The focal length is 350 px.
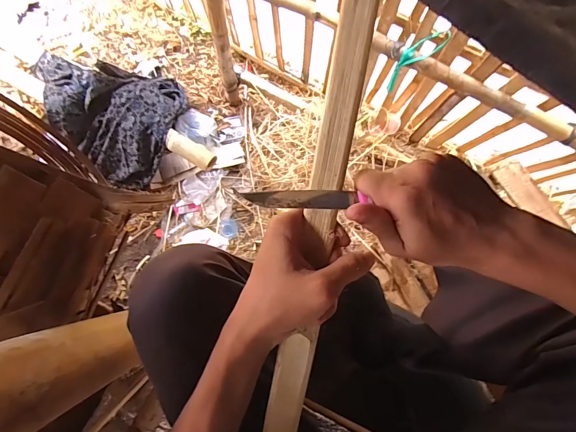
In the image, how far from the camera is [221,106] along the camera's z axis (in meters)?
1.298

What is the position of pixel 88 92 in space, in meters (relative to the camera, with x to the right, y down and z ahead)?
(-0.607, -0.372, 1.011)

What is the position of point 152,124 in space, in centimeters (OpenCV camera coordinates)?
(-42.8, -28.5, 105.7)

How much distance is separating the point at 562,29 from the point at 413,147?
791mm

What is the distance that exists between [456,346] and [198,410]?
1.127 feet

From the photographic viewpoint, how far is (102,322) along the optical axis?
392 millimetres

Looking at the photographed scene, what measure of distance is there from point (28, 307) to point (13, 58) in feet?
4.370

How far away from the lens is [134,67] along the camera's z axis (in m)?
1.281

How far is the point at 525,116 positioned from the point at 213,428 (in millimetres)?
880

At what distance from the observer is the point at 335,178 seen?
266 millimetres

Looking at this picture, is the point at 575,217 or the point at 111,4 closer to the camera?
the point at 575,217

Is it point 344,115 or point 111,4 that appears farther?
point 111,4

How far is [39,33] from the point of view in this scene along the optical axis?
127.5cm

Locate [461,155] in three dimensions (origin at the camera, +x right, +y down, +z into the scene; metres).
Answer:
(0.575, -0.201, 1.249)

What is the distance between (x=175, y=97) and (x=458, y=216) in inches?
45.95

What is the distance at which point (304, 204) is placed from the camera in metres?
0.243

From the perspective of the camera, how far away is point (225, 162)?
1227 mm

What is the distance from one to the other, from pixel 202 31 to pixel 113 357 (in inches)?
50.28

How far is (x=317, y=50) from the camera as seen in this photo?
49.78 inches

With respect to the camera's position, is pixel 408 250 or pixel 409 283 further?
pixel 409 283

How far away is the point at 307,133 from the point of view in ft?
3.862

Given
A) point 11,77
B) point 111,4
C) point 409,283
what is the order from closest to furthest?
point 409,283, point 11,77, point 111,4

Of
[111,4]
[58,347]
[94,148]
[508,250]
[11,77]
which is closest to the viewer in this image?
[508,250]
